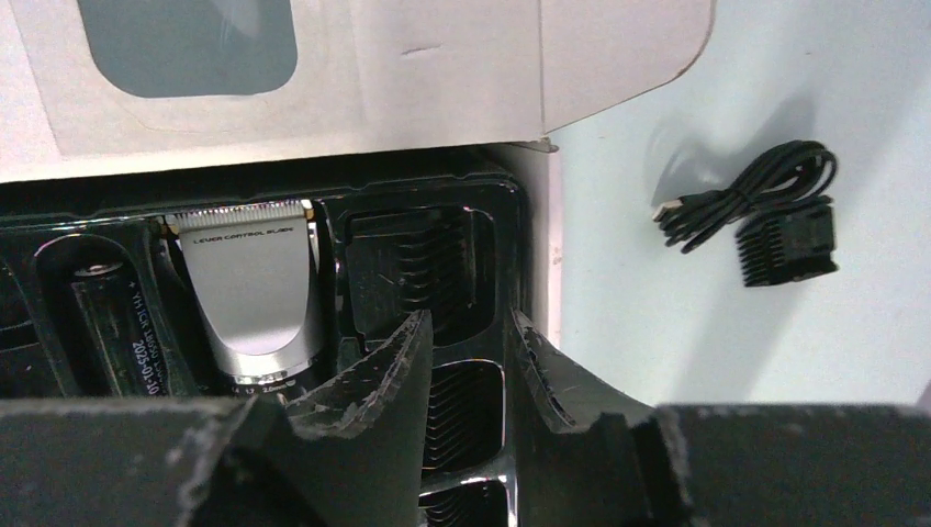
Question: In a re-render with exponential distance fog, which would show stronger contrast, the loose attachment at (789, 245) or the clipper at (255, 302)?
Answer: the clipper

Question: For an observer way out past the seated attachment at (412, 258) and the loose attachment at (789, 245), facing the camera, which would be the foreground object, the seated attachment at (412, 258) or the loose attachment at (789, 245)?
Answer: the loose attachment

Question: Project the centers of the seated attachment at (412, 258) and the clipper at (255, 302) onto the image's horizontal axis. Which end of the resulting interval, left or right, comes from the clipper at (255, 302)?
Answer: left

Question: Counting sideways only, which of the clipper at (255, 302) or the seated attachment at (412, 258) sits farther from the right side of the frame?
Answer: the clipper

